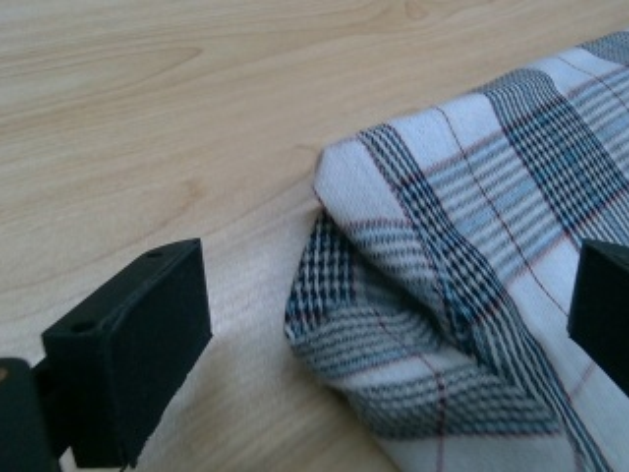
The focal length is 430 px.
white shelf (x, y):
can't see any white shelf
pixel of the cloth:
[478, 286]
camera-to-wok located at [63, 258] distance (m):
wok not visible
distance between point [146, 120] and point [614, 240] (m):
0.16
